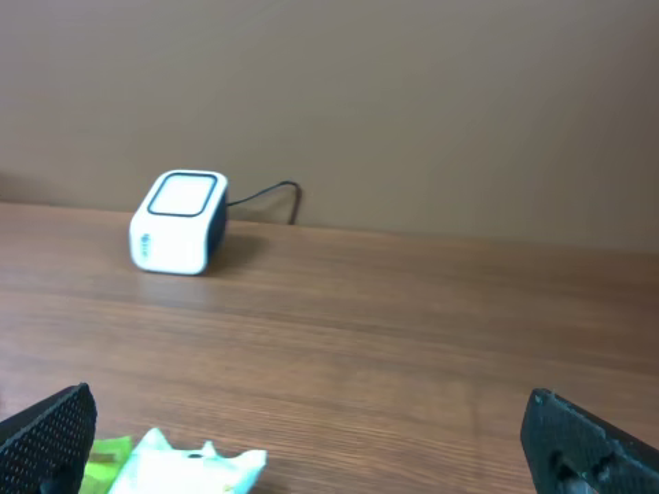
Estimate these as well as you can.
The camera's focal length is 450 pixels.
measured depth of the spot at pixel (85, 305) - 439 mm
the spot at pixel (253, 426) or the spot at pixel (542, 347) farther away - the spot at pixel (542, 347)
the spot at pixel (190, 371) camera range - 361 mm
the spot at pixel (304, 228) distance to camera - 616 mm
estimated 3D distance, the spot at pixel (542, 347) to the spot at pixel (253, 426) - 262 mm
depth at the spot at pixel (396, 390) - 350 mm
the spot at pixel (217, 345) distance to camera - 392 mm
